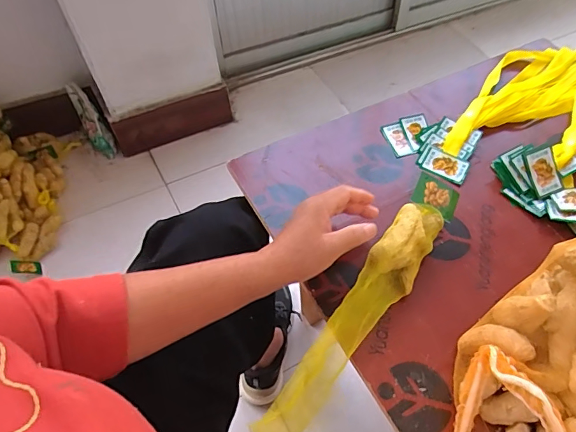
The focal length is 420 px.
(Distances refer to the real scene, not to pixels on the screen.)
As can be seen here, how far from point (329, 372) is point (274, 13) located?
51.89 inches

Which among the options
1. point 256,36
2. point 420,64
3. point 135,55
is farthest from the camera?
point 420,64

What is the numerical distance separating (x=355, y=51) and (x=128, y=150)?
86.5 cm

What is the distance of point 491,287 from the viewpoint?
1.493ft

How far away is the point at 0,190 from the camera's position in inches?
40.80

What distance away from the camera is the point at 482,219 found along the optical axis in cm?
51.5

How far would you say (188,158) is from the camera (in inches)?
50.56

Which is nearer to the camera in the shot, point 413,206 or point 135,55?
point 413,206

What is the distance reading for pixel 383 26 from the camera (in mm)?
1555

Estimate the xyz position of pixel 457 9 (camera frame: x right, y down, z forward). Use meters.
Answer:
(0.666, -0.808, 1.643)

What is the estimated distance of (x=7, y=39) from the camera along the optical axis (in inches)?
45.18

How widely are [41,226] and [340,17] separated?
3.697ft

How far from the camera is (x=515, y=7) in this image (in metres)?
1.773

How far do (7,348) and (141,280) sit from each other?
6.12 inches

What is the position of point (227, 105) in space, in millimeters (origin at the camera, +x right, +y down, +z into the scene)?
(-168, -312, 1246)

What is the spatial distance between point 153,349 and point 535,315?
341mm

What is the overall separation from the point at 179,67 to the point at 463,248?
0.931 m

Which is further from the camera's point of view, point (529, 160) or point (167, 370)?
point (529, 160)

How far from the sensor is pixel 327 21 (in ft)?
4.847

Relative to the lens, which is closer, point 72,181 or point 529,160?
point 529,160

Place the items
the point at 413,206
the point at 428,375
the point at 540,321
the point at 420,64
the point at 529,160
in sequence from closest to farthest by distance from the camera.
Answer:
the point at 540,321 < the point at 428,375 < the point at 413,206 < the point at 529,160 < the point at 420,64

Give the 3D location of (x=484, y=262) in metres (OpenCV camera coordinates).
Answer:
(0.231, 0.054, 0.476)

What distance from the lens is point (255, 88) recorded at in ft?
4.668
